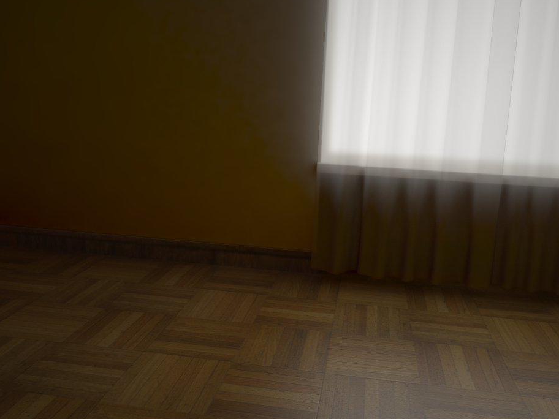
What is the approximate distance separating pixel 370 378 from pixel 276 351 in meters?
0.29

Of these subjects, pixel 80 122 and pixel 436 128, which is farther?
pixel 80 122

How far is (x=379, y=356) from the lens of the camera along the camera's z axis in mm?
1642

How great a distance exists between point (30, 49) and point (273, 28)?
1086 mm

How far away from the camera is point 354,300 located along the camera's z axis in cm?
206

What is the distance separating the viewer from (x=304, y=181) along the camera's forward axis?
2.27m

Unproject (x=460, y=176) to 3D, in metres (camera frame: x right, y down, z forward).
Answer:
(0.70, -0.13, 2.08)

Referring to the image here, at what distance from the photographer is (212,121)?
228 cm

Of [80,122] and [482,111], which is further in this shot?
[80,122]

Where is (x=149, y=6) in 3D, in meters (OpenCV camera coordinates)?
(-0.55, -0.85, 2.22)

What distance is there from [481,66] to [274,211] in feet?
3.32

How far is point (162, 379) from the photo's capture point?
4.85ft

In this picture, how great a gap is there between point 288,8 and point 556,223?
4.40 ft

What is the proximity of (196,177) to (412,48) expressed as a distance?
104cm

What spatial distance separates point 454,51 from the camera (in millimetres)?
1953

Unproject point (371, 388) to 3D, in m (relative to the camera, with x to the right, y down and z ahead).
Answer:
(0.24, 0.47, 1.47)

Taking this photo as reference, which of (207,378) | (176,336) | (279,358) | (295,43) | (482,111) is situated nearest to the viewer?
(207,378)

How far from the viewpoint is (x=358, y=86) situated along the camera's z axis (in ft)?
6.77

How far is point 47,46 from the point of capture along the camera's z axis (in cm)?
234

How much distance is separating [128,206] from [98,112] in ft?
1.42

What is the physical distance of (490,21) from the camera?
1956 mm

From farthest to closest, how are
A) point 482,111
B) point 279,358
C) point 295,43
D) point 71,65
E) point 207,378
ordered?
1. point 71,65
2. point 295,43
3. point 482,111
4. point 279,358
5. point 207,378
